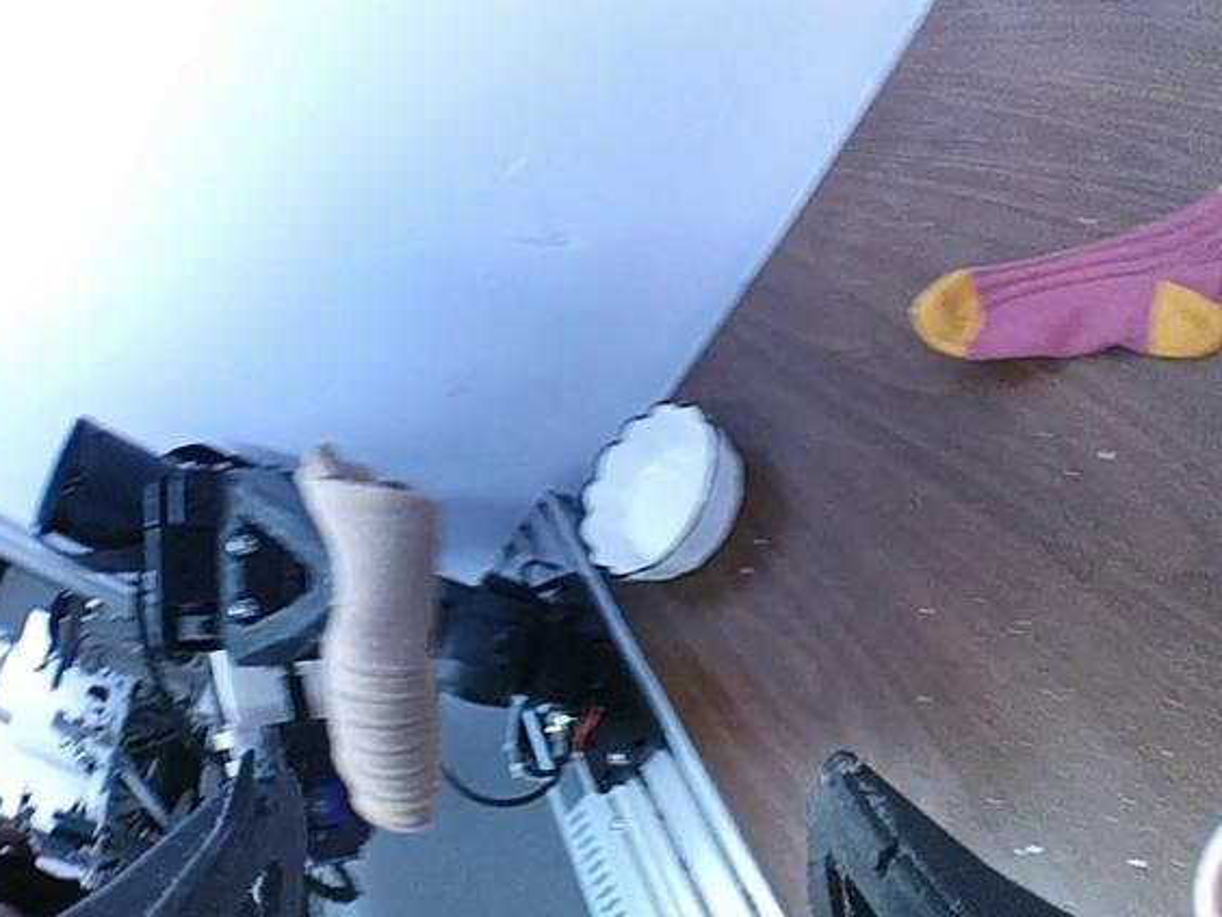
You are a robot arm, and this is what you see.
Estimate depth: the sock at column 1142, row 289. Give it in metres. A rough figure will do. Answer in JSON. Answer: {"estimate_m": 0.29}
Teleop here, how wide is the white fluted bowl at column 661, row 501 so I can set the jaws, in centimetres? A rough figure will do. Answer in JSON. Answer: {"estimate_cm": 13}
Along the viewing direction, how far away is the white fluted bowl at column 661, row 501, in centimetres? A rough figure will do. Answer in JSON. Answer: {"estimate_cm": 54}
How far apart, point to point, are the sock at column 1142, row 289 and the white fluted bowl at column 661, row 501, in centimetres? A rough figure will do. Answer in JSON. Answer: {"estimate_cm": 36}
